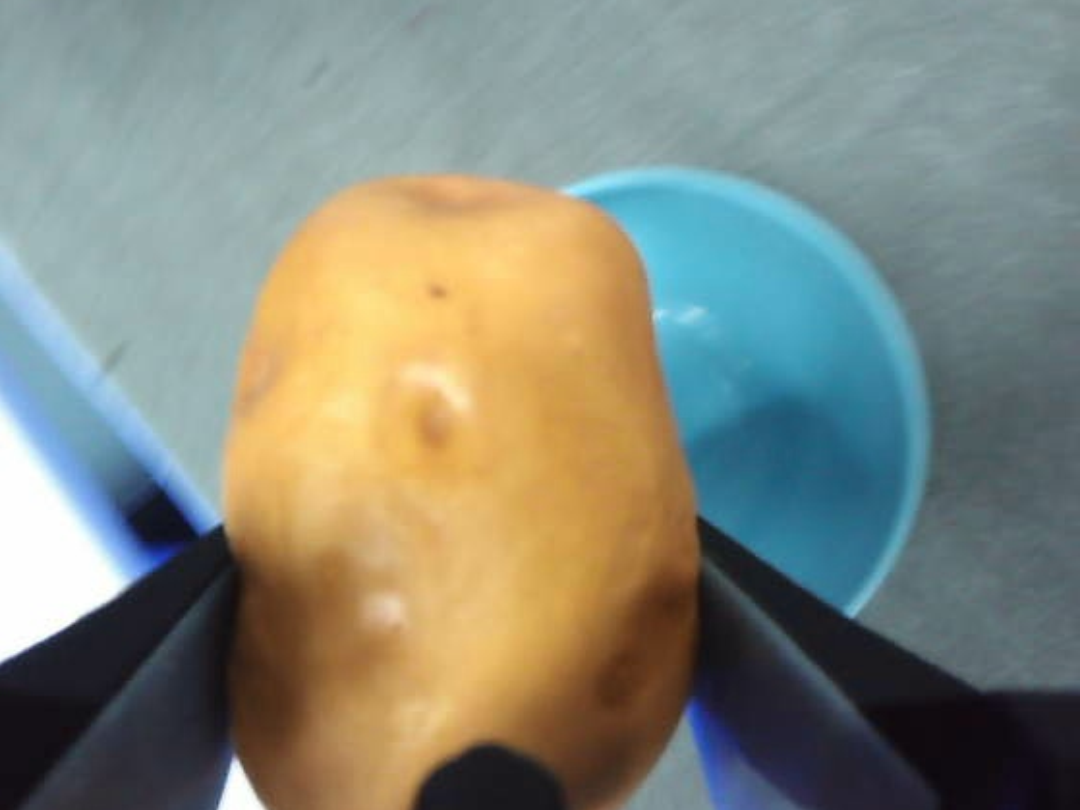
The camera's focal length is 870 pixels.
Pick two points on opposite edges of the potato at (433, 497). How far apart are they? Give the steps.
Real size ≈ 5.5 cm
Opposite edges: (223, 497), (692, 497)
Size in pixels = 692 - 223 = 469 px
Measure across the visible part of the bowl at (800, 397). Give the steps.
Real size ≈ 10.7 cm
Opposite edges: (702, 170), (876, 590)
Size in pixels = sqrt((876 - 702)^2 + (590 - 170)^2) = 455 px
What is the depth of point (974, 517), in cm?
25.3
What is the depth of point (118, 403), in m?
0.268
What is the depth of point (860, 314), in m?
0.212
